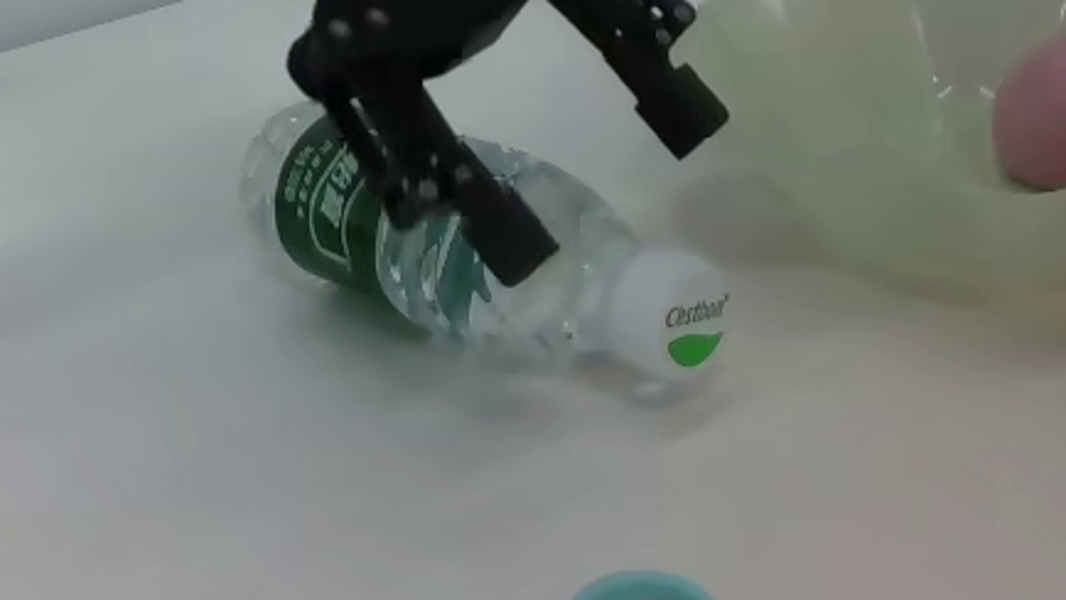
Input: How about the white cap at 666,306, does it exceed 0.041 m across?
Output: nope
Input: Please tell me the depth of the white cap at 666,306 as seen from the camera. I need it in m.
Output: approx. 0.385 m
